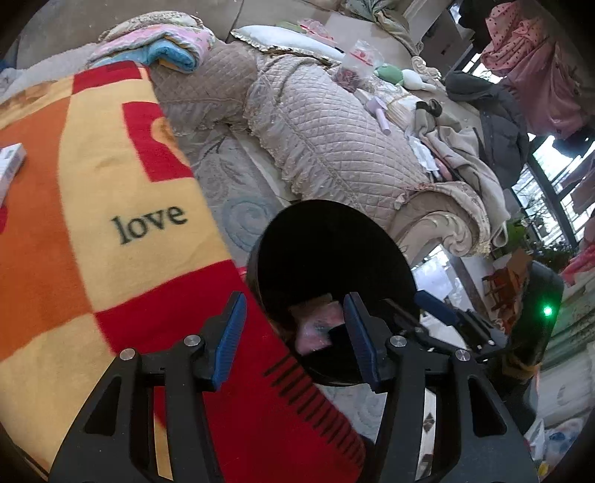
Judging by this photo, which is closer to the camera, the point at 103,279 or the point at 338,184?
the point at 103,279

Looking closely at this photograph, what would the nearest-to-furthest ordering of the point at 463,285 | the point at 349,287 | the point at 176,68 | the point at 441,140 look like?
1. the point at 349,287
2. the point at 176,68
3. the point at 441,140
4. the point at 463,285

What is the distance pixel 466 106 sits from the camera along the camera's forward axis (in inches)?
31.34

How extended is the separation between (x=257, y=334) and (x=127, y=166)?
6.82 inches

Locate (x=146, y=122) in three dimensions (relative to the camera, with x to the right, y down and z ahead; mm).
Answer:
(-162, -132, 188)

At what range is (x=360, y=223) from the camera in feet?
0.914

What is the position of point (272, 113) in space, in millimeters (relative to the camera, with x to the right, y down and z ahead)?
(-90, -541, 847)

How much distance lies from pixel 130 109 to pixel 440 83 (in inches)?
56.32

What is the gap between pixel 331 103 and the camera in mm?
693

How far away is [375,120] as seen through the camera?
27.67 inches

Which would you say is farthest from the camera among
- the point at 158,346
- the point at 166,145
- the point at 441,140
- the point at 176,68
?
the point at 441,140

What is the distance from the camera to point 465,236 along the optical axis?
1.485ft

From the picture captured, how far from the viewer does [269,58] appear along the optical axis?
84.1 cm

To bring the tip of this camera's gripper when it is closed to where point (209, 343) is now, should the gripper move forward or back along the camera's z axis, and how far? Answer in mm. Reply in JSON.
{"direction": "back", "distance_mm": 55}

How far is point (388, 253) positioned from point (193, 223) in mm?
230

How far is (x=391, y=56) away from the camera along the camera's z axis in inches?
37.98

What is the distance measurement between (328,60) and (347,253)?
1.293 m

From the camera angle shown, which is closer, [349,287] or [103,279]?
[103,279]

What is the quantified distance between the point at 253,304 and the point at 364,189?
0.565 metres

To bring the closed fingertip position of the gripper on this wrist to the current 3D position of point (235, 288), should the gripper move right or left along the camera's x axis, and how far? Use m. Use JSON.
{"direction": "left", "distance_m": 0.040}

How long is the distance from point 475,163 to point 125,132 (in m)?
1.078

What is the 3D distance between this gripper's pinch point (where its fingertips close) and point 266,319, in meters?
0.036

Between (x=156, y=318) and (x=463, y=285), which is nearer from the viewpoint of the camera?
(x=156, y=318)

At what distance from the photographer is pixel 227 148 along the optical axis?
94.0 cm

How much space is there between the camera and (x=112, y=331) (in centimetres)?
9.3

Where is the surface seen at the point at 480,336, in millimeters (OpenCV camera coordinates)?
(167, 84, 141)

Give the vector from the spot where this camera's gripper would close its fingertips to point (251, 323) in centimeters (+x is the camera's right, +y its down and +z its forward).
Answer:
(-2.8, 1.9, 1.4)
